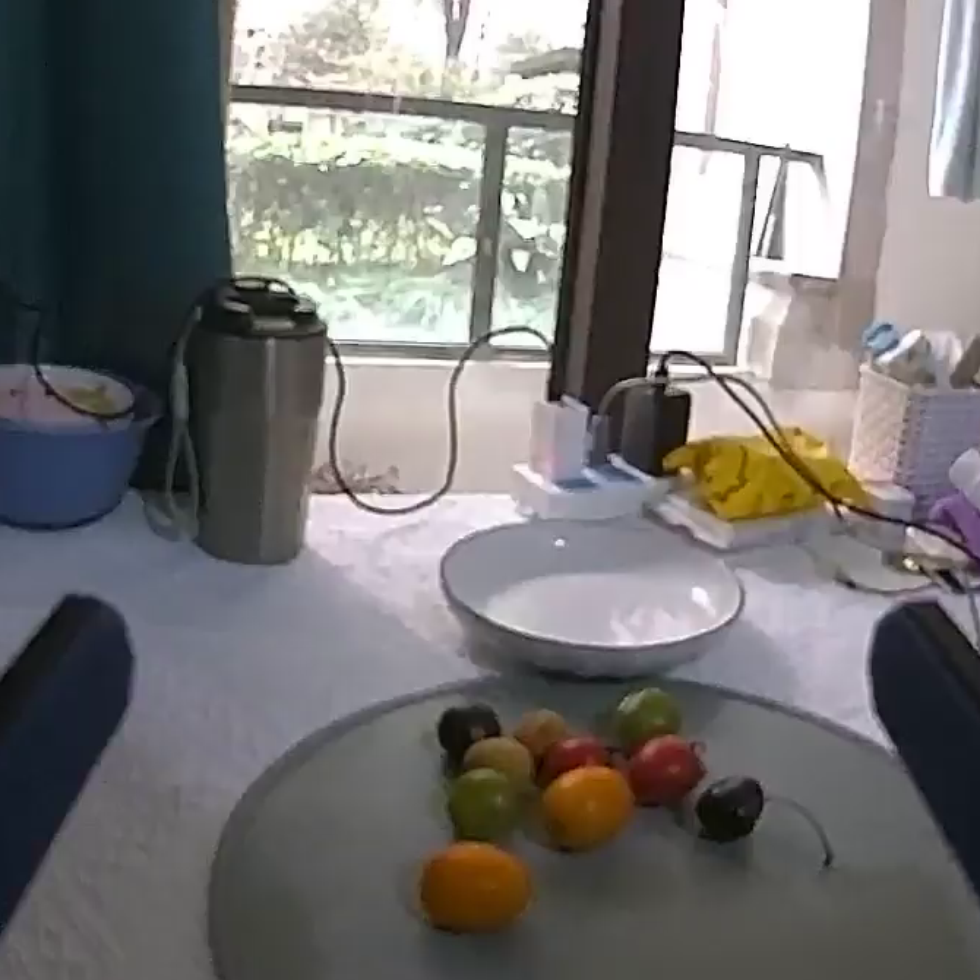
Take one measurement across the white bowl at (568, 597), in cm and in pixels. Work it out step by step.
Actual span ≈ 17.2 cm
Edges: (450, 602), (742, 594)
Apparent span = √((742 − 450)² + (602 − 594)²) = 292 px
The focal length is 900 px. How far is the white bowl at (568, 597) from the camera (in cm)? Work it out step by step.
Depth = focal length × actual span ÷ apparent span = 900 × 17.2 ÷ 292 = 53.0 cm
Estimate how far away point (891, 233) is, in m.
2.297
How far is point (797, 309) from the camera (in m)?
2.391
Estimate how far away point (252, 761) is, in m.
0.353
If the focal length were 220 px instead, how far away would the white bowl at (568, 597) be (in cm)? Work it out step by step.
Depth = focal length × actual span ÷ apparent span = 220 × 17.2 ÷ 292 = 13.0 cm
